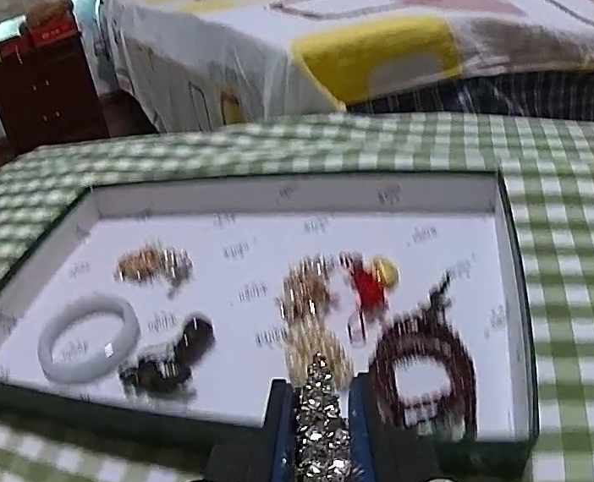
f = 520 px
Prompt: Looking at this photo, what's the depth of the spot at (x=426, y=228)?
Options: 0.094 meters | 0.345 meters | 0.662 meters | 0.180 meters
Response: 0.345 meters

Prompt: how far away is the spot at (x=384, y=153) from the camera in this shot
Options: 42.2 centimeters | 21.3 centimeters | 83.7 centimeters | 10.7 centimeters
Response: 42.2 centimeters

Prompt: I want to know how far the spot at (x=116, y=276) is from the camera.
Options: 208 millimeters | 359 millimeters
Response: 359 millimeters

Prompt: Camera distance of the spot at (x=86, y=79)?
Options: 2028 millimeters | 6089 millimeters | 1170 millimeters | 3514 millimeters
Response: 2028 millimeters

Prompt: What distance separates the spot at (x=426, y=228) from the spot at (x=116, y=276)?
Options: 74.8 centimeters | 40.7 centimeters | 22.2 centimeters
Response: 22.2 centimeters

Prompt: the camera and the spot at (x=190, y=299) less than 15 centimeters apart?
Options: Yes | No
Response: No

